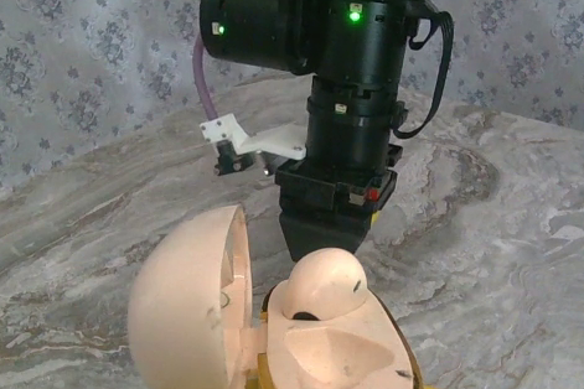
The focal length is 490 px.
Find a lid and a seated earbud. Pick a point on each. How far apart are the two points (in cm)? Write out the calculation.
Lid: at (189, 317), depth ≈ 5.7 cm
Seated earbud: at (326, 286), depth ≈ 7.0 cm
Difference across the image ≈ 1.6 cm
Depth difference = 7.0 − 5.7 = 1.3 cm
Distance = √(difference across the image² + depth difference²) = √(1.6² + 1.3²) = 2.1 cm
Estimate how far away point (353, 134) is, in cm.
28.5
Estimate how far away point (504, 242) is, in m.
0.434
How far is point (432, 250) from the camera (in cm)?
42.4
